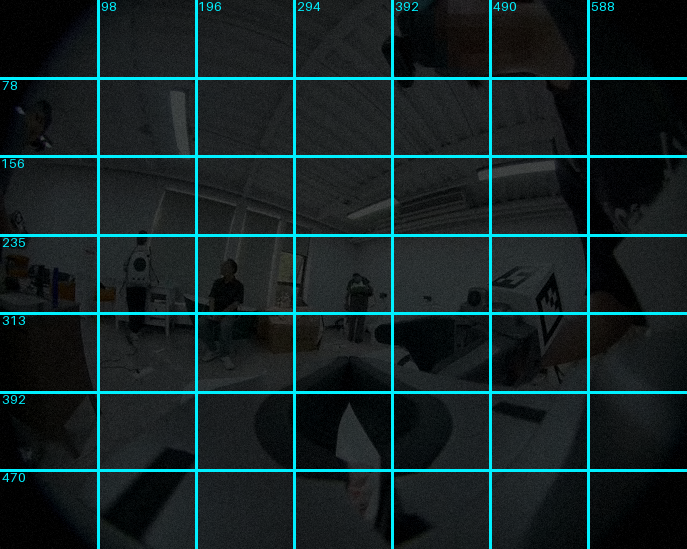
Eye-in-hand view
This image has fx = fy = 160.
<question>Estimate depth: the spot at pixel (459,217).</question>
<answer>Around 2.61 meters.</answer>
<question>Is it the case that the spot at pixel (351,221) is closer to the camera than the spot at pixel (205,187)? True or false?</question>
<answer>False.</answer>
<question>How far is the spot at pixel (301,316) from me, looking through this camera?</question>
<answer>Around 2.70 meters.</answer>
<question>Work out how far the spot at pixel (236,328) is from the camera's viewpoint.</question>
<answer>Around 2.63 meters.</answer>
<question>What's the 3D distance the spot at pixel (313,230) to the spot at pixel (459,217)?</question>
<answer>Around 3.54 meters.</answer>
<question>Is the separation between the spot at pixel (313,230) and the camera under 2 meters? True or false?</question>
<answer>False.</answer>
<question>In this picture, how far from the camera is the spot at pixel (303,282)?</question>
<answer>Around 4.36 meters.</answer>
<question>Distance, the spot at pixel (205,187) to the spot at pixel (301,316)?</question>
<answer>Around 3.52 meters.</answer>
